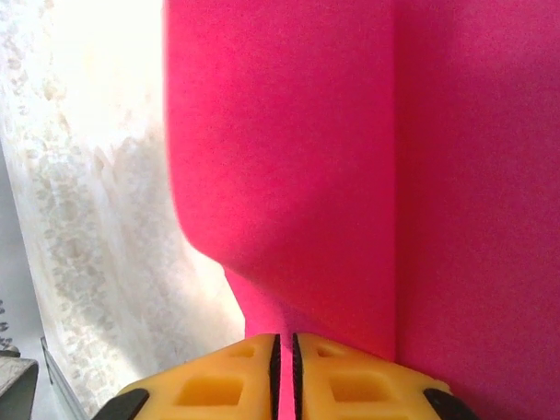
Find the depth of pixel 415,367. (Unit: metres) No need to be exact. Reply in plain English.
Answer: Measured from the camera, pixel 415,367 is 0.07 m away.
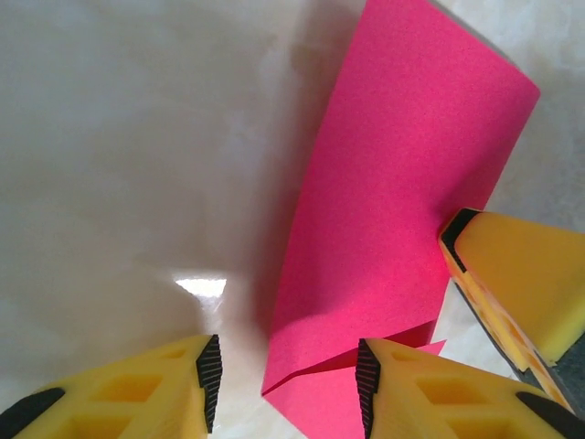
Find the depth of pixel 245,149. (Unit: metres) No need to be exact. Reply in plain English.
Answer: Measured from the camera, pixel 245,149 is 0.08 m away.
